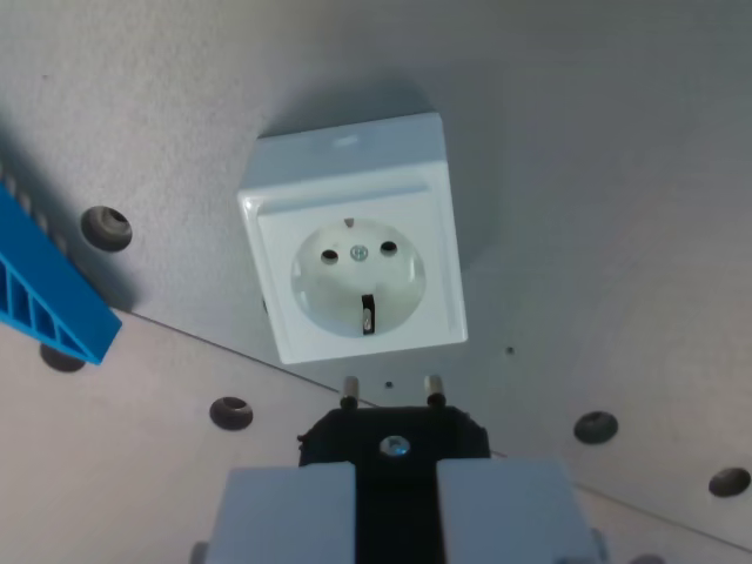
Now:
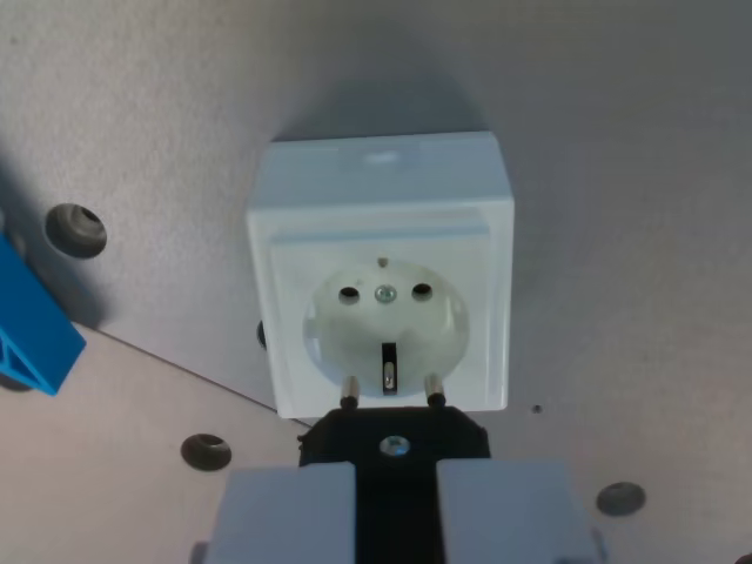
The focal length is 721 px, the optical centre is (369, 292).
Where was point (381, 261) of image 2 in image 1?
[347, 221]
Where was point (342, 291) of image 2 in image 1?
[323, 254]
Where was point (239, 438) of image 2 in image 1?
[257, 399]
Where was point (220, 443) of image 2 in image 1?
[243, 406]
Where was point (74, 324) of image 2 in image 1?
[111, 309]
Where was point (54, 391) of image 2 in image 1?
[99, 361]
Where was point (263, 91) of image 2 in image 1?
[247, 97]
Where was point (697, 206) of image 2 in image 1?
[620, 160]
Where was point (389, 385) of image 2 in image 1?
[368, 327]
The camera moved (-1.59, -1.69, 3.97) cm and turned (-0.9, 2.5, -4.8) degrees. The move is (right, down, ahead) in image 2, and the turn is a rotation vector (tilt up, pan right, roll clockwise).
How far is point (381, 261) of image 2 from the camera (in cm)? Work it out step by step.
Match in image 1: (347, 221)
Lens distortion: small
Corrected for the turn = (347, 221) rotated by (0.9, -2.5, 4.8) degrees = (322, 206)
Disparity in x = 322 − 381 = -59 px
Pixels from centre = 322 − 369 = -47 px
Depth = (focal length × move right − pixels from centre × move ahead) ÷ disparity = (721 × (-1.59) − (-47) × 3.97) ÷ (-59) = (-1146.39 − (-186.59)) ÷ (-59) = -959.8 ÷ (-59) = 16.3 cm
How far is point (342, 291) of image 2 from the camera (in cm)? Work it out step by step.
Match in image 1: (323, 254)
Lens distortion: small
Corrected for the turn = (323, 254) rotated by (0.9, -2.5, 4.8) degrees = (295, 237)
Disparity in y = 237 − 291 = -54 px
Pixels from centre = 237 − 292 = -55 px
Depth = (focal length × move down − pixels from centre × move ahead) ÷ disparity = (721 × (-1.69) − (-55) × 3.97) ÷ (-54) = (-1218.49 − (-218.35)) ÷ (-54) = -1000.14 ÷ (-54) = 18.5 cm
